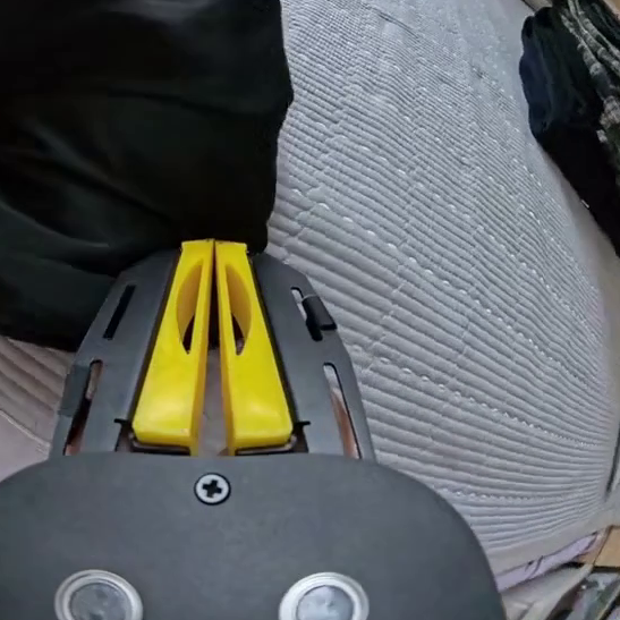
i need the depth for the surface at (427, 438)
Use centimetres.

24.4 cm

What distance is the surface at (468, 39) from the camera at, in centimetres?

41.7 cm

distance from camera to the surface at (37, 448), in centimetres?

14.4 cm

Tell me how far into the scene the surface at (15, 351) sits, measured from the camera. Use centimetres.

13.8 cm

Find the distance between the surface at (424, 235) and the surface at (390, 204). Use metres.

0.040 m

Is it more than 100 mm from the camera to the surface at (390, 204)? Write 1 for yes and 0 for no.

1

